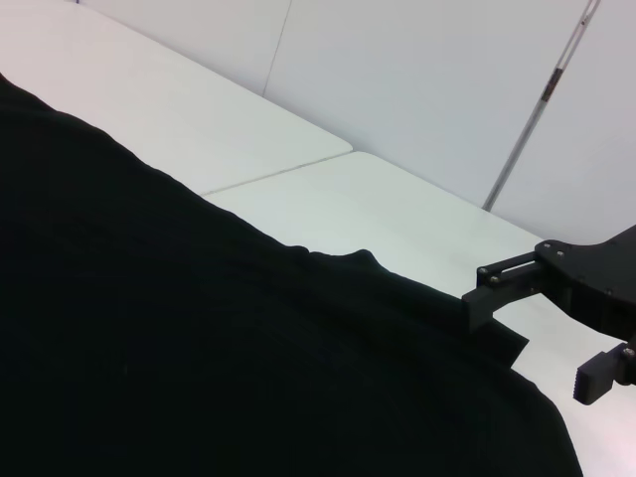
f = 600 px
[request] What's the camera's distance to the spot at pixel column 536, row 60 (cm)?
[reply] 74.7 centimeters
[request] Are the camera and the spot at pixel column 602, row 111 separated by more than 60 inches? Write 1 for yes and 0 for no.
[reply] 0
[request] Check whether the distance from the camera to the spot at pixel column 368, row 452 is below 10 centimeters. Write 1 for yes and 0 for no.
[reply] 0
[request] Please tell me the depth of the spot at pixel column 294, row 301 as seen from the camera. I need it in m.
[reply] 0.454 meters
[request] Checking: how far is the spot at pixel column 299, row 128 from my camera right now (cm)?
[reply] 86.8 centimeters
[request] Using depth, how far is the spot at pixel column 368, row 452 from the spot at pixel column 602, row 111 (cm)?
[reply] 56.9 centimeters
